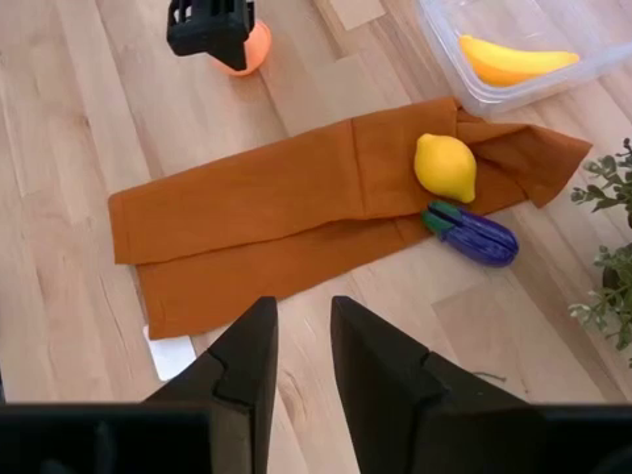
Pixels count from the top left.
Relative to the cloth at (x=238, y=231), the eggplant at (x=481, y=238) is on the right in the image.
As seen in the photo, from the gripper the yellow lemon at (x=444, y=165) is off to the right.
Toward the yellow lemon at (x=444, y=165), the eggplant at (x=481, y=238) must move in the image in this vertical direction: up.
